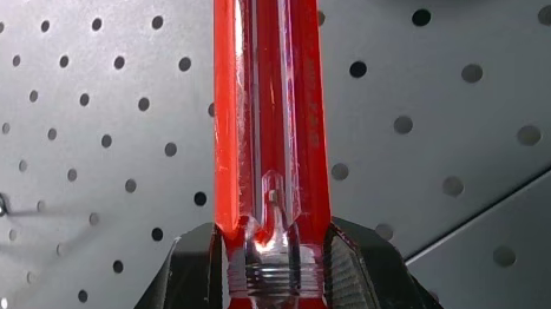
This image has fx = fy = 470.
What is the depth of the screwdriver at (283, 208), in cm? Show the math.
True size ≈ 2.5 cm
Edges: (215, 209), (329, 208)
Size in the image = √((329 − 215)² + (209 − 208)²) = 114 px
Depth = focal length × true size / size in the image = 470 × 2.5 / 114 = 10.3 cm
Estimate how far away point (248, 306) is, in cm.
9.3
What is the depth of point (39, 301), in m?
0.222
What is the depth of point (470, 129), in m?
0.140
